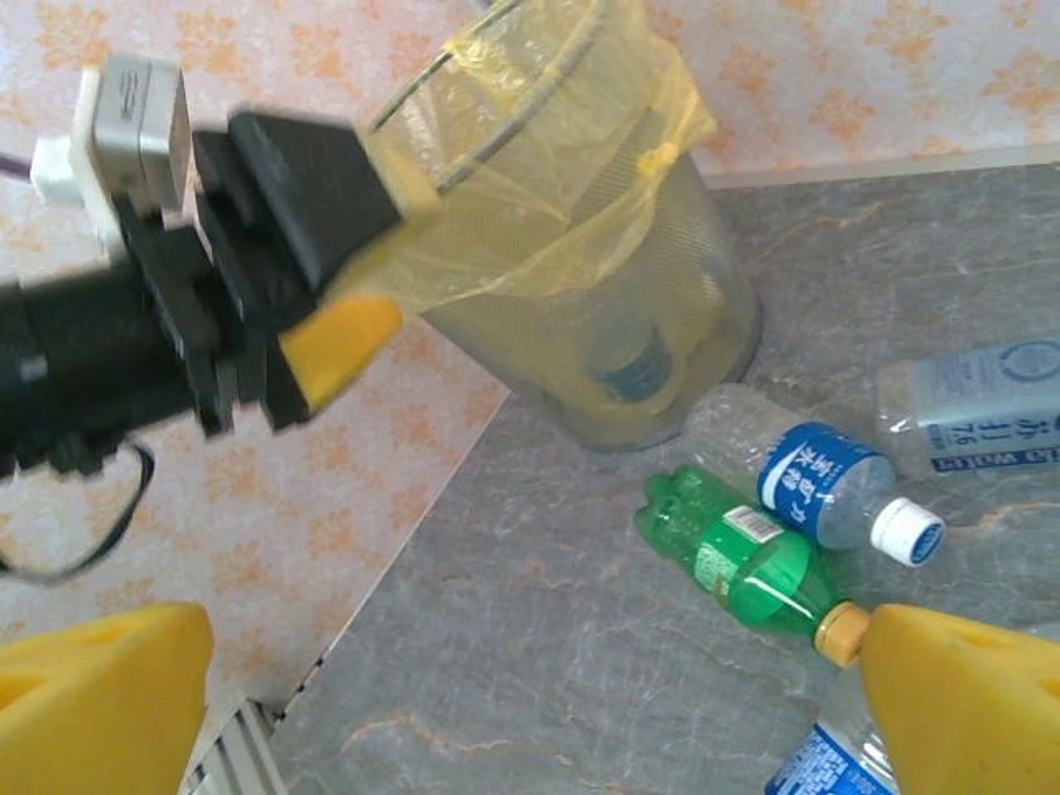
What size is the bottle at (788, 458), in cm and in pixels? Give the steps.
Real size ≈ 15.8 cm
Edges: (701, 403), (932, 551)
Apparent size = √((932 - 701)² + (551 - 403)²) = 274 px
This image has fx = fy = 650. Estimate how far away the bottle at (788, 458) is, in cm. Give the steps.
Distance = focal length × real size / apparent size = 650 × 15.8 / 274 = 37.5 cm
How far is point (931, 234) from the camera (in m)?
0.481
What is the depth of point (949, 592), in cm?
33.8
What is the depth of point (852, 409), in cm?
43.6
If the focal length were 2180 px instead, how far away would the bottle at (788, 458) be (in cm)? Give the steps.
Distance = focal length × real size / apparent size = 2180 × 15.8 / 274 = 125.7 cm
